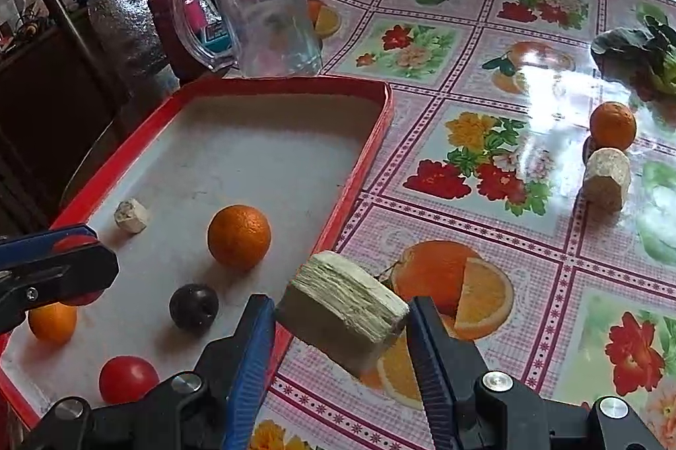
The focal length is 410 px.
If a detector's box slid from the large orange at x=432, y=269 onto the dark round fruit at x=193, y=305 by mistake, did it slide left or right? Left.
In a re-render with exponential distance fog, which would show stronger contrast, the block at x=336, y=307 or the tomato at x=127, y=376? The block.
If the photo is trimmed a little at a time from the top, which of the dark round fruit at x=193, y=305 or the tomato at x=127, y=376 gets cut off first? The dark round fruit.
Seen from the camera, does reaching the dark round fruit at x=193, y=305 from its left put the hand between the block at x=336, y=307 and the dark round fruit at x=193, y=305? No.
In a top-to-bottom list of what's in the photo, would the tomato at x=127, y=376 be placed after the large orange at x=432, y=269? Yes.
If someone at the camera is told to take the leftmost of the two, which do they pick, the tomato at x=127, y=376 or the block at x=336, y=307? The tomato.
